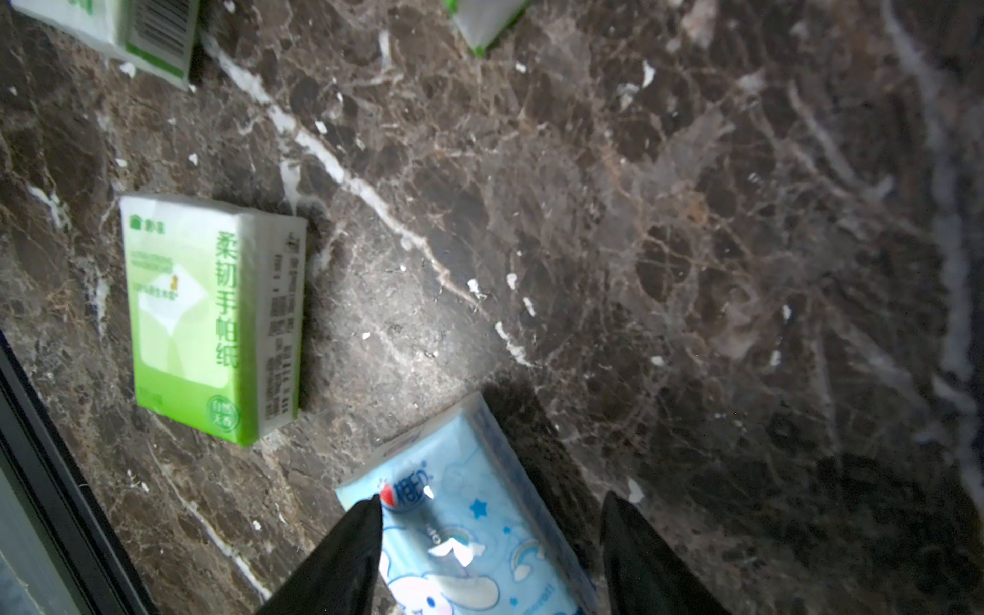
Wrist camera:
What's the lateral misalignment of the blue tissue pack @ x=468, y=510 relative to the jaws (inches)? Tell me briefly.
My estimate is 0.2 inches to the left.
